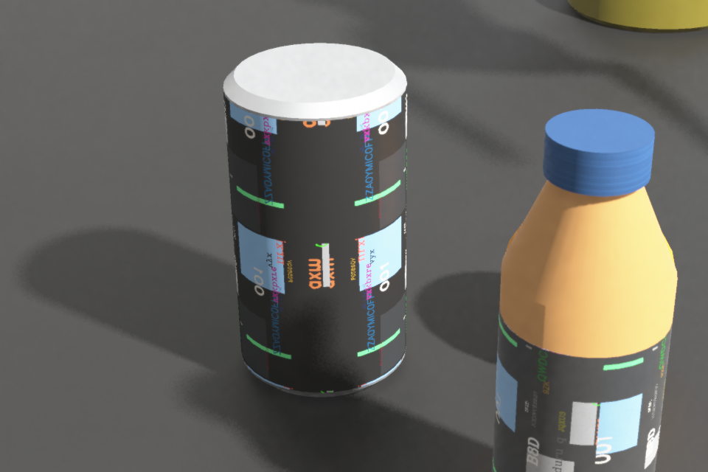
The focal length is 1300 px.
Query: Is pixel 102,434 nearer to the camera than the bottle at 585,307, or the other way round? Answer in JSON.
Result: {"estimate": "bottle at 585,307"}
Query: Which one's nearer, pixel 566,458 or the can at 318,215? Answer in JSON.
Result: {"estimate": "pixel 566,458"}
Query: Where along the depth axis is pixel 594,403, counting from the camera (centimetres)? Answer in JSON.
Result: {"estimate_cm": 37.6}
